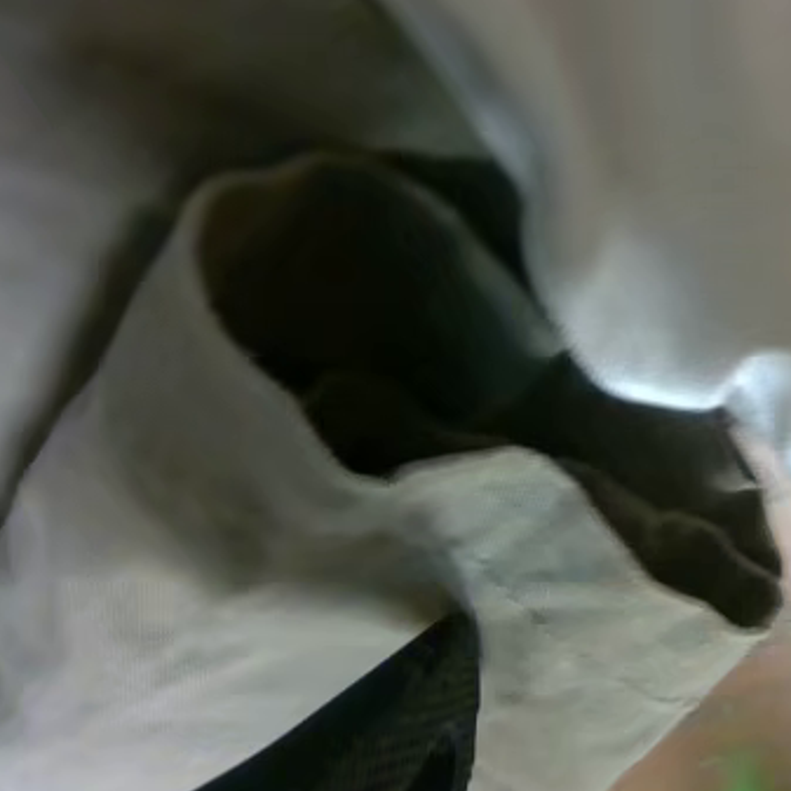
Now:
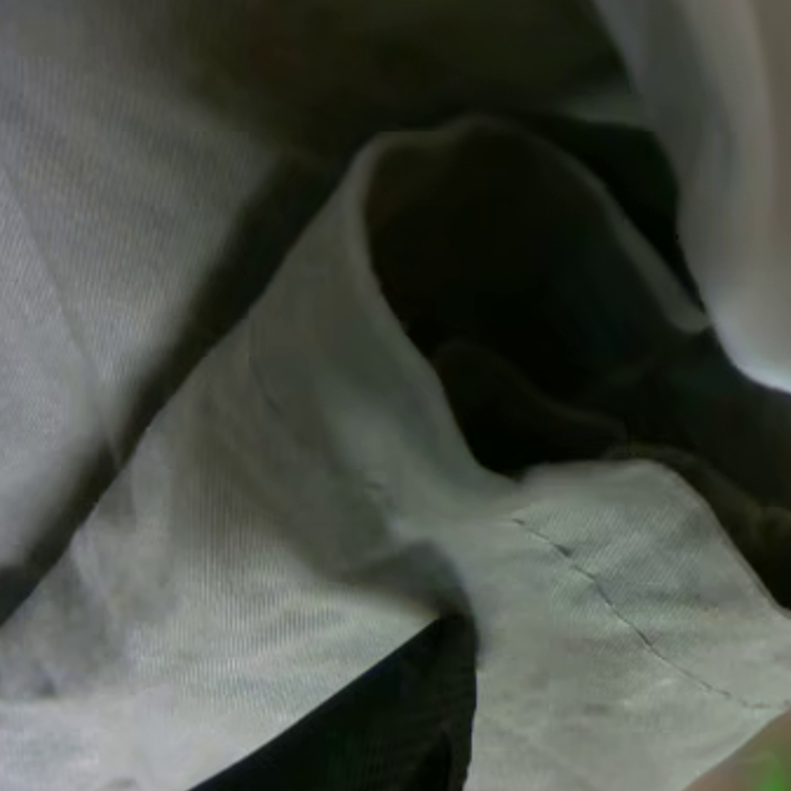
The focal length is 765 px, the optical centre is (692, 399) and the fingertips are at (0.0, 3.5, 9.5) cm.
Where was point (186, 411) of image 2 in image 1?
[51, 463]
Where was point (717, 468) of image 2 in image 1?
[612, 477]
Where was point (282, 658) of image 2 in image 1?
[188, 698]
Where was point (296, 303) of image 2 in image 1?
[142, 347]
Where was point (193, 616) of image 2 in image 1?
[87, 664]
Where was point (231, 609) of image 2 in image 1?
[126, 652]
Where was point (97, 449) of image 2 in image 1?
out of view
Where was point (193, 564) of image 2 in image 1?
[80, 610]
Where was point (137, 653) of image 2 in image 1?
[32, 711]
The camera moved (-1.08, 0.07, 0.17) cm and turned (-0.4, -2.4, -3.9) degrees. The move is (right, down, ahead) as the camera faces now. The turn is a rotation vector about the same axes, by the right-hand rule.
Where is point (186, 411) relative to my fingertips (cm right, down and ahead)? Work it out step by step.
Match in image 1: (51, 463)
Lens distortion: small
Corrected for the turn = (51, 463) rotated by (0.4, 2.4, 3.9) degrees = (101, 414)
Parallax in x = 101 - 186 = -85 px
Pixels from centre = 101 - 692 = -591 px
Depth = (focal length · move right - pixels from centre · move ahead) / parallax = (765 · (-1.08) - (-591) · 0.17) / (-85) = (-826.2 - (-100.47)) / (-85) = -725.73 / (-85) = 8.5 cm
Right of the camera = (x - centre x) · depth / focal length = (186 - 692) · 8.5 / 765 = -5.6 cm
Down from the camera = (y - centre y) · depth / focal length = (411 - 399) · 8.5 / 765 = 0.1 cm
From the fingertips = (right, down, depth) - fingertips = (-5.6, 0.1, 8.5) - (0.0, 3.5, 9.5) = (-5.6, -3.4, -1.0) cm
Would the fingertips close on that exact spot? no
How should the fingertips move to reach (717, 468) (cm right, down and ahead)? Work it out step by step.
Match in image 1: (612, 477)
Lens distortion: small
Corrected for the turn = (612, 477) rotated by (0.4, 2.4, 3.9) degrees = (639, 467)
Parallax in x = 639 - 717 = -78 px
Pixels from centre = 639 - 692 = -53 px
Depth = (focal length · move right - pixels from centre · move ahead) / parallax = (765 · (-1.08) - (-53) · 0.17) / (-78) = (-826.2 - (-9.01)) / (-78) = -817.19 / (-78) = 10.5 cm
Right of the camera = (x - centre x) · depth / focal length = (717 - 692) · 10.5 / 765 = 0.3 cm
Down from the camera = (y - centre y) · depth / focal length = (468 - 399) · 10.5 / 765 = 0.9 cm
From the fingertips = (right, down, depth) - fingertips = (0.3, 0.9, 10.5) - (0.0, 3.5, 9.5) = (0.3, -2.6, 1.0) cm
Would the fingertips close on that exact spot? no
